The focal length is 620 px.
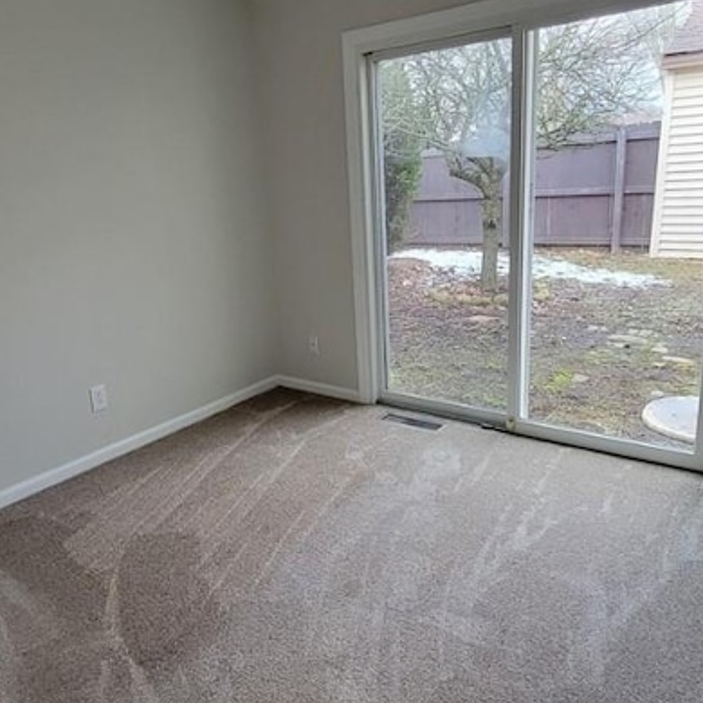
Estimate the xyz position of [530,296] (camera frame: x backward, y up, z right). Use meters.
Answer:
(-3.00, 0.27, 0.85)

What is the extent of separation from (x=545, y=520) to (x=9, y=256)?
7.82 feet

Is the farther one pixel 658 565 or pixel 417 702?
pixel 658 565

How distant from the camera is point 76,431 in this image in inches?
113

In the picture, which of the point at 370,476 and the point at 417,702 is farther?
the point at 370,476

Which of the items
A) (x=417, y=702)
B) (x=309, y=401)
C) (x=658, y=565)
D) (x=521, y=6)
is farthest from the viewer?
(x=309, y=401)

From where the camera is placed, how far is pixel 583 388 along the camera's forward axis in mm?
3010

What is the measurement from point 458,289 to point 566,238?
23.5 inches

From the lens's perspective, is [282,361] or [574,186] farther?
[282,361]

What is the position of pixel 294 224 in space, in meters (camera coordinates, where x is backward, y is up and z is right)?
(-3.61, 0.75, -0.34)

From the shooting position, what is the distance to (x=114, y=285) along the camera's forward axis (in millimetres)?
2917

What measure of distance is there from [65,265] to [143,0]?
4.29 ft

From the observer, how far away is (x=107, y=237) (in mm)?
2842

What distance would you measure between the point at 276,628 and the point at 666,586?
1237 mm

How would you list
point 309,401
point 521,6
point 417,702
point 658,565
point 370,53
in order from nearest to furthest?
point 417,702
point 658,565
point 521,6
point 370,53
point 309,401

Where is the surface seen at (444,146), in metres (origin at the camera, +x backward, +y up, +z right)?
(-3.07, 1.01, 0.45)

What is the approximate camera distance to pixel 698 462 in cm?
271

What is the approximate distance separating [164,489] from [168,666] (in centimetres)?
107

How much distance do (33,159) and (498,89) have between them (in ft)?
6.77

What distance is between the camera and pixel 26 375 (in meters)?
2.62

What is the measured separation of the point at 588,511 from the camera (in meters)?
2.47

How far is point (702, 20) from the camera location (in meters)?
2.34

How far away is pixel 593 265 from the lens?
2809mm
